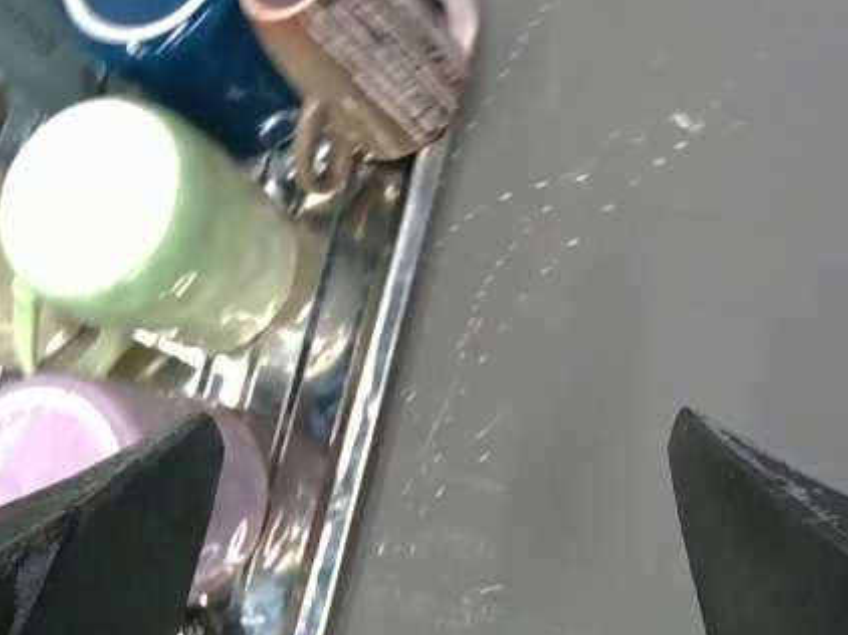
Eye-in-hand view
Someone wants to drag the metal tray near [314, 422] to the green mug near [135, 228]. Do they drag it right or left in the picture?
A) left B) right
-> A) left
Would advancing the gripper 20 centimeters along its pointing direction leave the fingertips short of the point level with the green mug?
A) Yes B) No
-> B) No
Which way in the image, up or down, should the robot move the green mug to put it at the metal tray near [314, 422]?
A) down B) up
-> A) down
